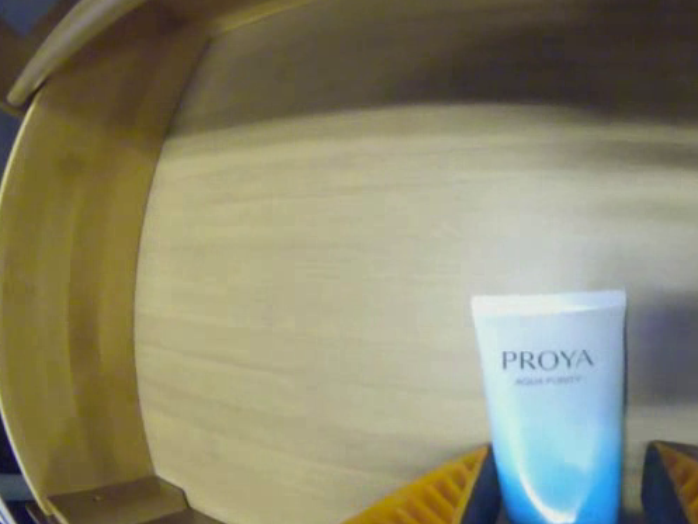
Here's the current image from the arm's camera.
- depth at the small cosmetic tube located at (554, 440): 9.5 centimeters
- point (532, 162) distance to camera: 13.6 centimeters
- point (313, 474) observed depth: 16.6 centimeters
- d(point (459, 454), the small cosmetic tube located at (554, 440)): 5.0 centimeters
- point (591, 410) observed depth: 9.1 centimeters
